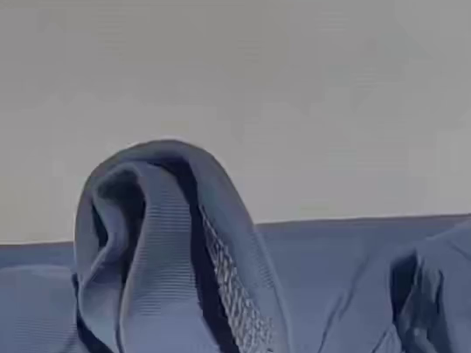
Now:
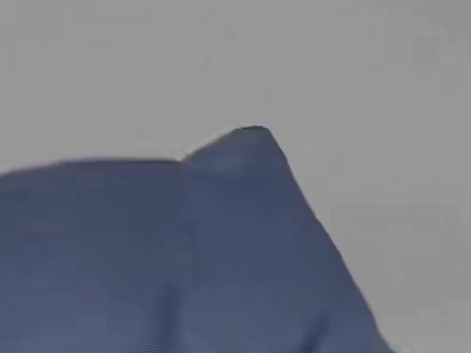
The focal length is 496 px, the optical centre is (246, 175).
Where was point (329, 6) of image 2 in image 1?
out of view
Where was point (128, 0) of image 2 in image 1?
out of view
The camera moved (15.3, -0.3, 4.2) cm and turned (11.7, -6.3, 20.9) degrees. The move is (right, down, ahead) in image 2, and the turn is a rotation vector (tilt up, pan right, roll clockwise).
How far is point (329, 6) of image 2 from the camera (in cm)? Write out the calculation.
Match in image 1: out of view, so can't triangulate
Depth by eye ≈ 37.5 cm
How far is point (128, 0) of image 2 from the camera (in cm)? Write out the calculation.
Match in image 1: out of view, so can't triangulate
Depth by eye ≈ 35.1 cm
